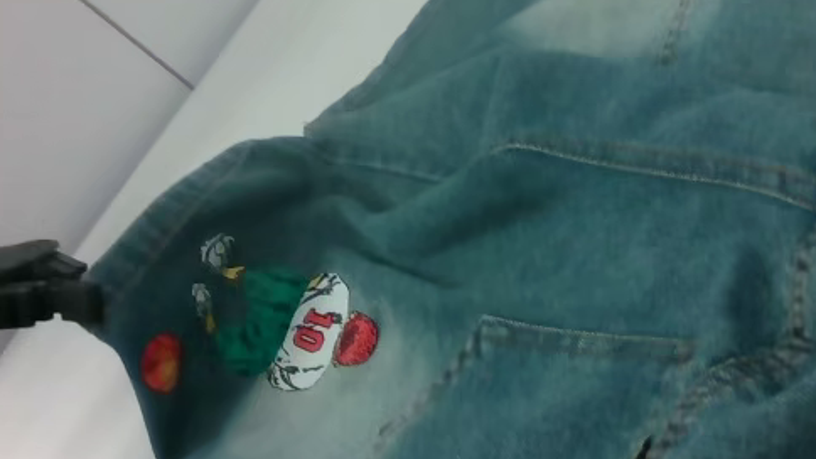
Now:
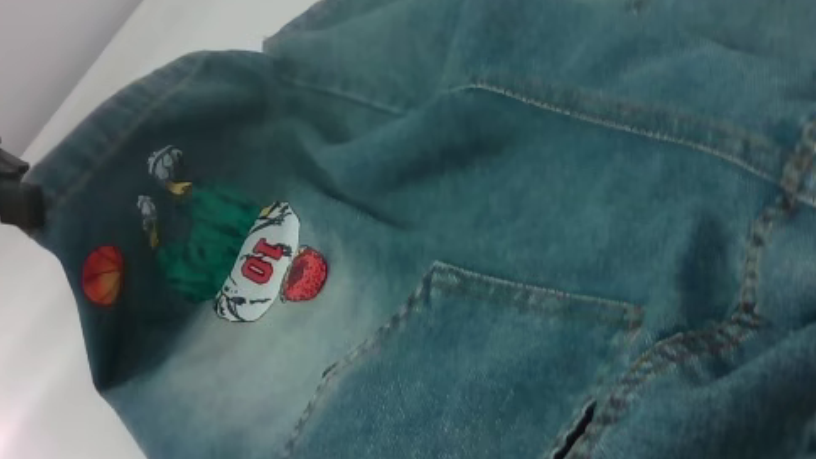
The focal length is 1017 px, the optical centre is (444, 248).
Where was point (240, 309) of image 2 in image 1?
[293, 378]
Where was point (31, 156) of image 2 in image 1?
[86, 256]
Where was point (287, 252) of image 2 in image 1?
[337, 319]
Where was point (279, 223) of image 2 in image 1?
[328, 293]
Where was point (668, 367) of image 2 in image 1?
[723, 390]
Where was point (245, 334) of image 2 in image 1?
[300, 402]
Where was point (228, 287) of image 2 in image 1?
[281, 358]
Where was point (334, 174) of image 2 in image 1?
[380, 242]
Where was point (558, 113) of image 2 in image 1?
[596, 165]
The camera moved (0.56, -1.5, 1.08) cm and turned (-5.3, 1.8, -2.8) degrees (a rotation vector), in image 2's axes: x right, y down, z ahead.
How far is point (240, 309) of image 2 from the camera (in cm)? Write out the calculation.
Same point in image 1: (293, 378)
Lens distortion: small
With the camera's turn undone = (293, 378) rotated by (5.3, -1.8, 2.8) degrees = (257, 275)
Parallax in y = 275 - 309 = -34 px
Pixels from centre = 275 - 248 = 27 px
Depth = (focal length * move down - pixels from centre * move ahead) / parallax = (1017 * (-1.5) - 27 * 1.08) / (-34) = (-1525.5 - 29.16) / (-34) = -1554.66 / (-34) = 45.7 cm
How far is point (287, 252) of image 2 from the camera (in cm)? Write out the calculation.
Same point in image 1: (337, 319)
Lens distortion: small
With the camera's turn undone = (337, 319) rotated by (5.3, -1.8, 2.8) degrees = (304, 219)
Parallax in y = 219 - 252 = -33 px
Pixels from centre = 219 - 248 = -29 px
Depth = (focal length * move down - pixels from centre * move ahead) / parallax = (1017 * (-1.5) - (-29) * 1.08) / (-33) = (-1525.5 - (-31.32)) / (-33) = -1494.18 / (-33) = 45.3 cm
